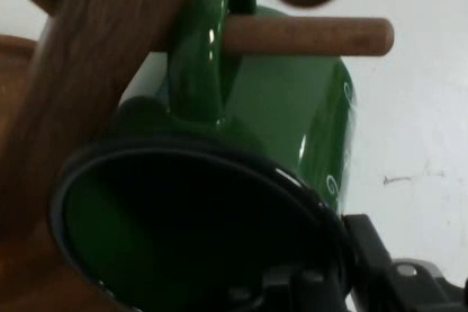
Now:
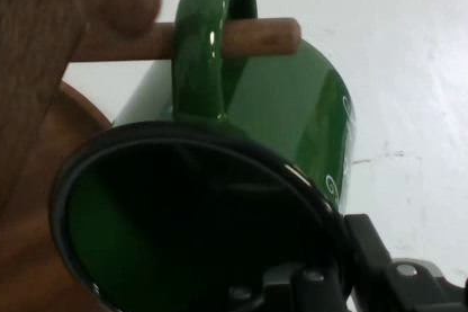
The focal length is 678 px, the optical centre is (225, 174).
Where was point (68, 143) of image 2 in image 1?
hidden
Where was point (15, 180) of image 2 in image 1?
hidden
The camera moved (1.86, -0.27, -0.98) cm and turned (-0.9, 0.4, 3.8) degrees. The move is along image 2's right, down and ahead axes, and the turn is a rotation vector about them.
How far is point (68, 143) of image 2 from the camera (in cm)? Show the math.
Same point in image 1: hidden, so can't triangulate
Depth ≈ 30.3 cm
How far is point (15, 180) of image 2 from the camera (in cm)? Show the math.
Same point in image 1: hidden, so can't triangulate
Depth ≈ 22.6 cm
